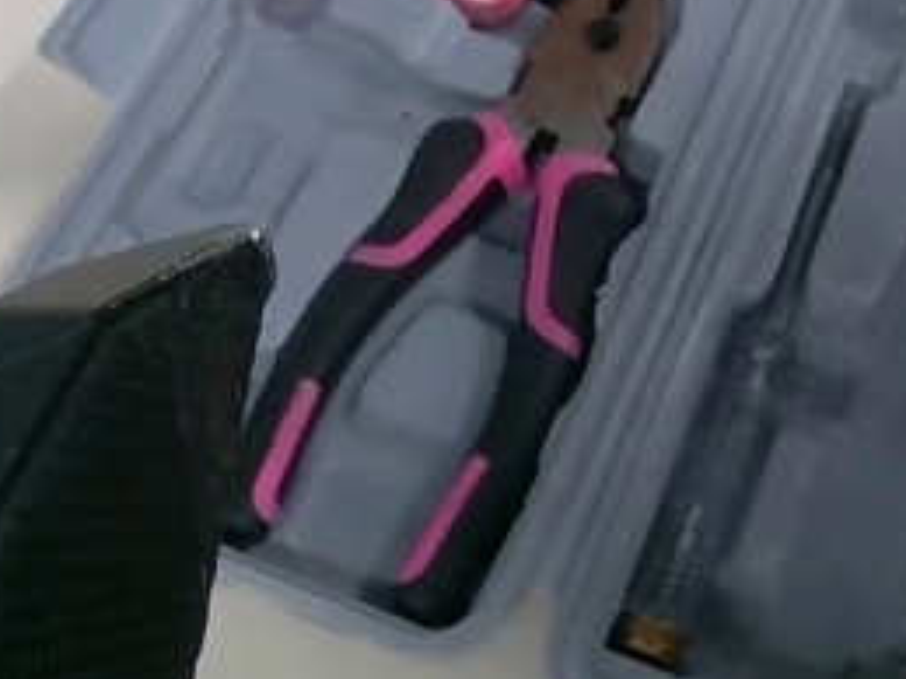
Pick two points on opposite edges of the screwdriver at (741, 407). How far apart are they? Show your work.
Physical span: about 13.1 cm
Endpoints: (642, 661), (866, 91)
Apparent span = sqrt((866 - 642)^2 + (661 - 91)^2) = 612 px
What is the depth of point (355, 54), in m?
0.313
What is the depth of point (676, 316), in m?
0.279
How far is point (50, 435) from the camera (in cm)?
6.6
